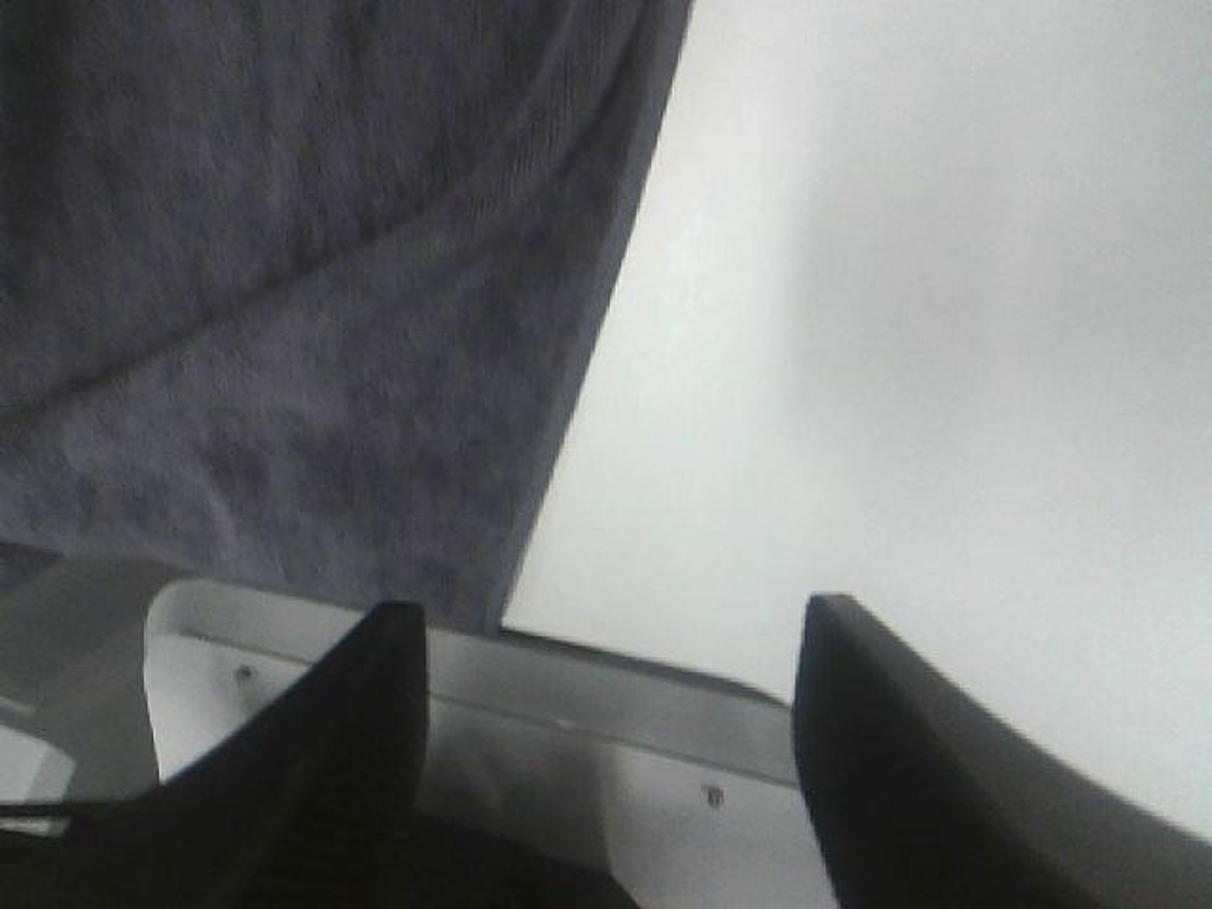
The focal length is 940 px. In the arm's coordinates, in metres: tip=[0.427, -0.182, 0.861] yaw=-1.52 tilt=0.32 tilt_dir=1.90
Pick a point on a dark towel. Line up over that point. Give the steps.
Dark towel: pixel (313, 237)
Where the gripper would land: (749, 344)
Offset right in the image ≈ -0.114 m
Offset up in the image ≈ 0.016 m
Image right, in the arm's axes = (cos(yaw), sin(yaw)) = (cos(-1.52), sin(-1.52)) = (0.051, -0.999)
Image up, in the arm's axes = (-sin(yaw), cos(yaw)) = (0.999, 0.051)
Move = offset right · image right + offset up · image up = -0.114 · (0.051, -0.999) + 0.016 · (0.999, 0.051) = (0.010, 0.115) m
Target = tip + move = (0.427, -0.182) + (0.010, 0.115) = (0.437, -0.067) m
Distance to move = √(0.010² + 0.115²) = 0.115 m
Lined up to begin with (within 0.02 m)? 0.115 ≥ 0.02, so no
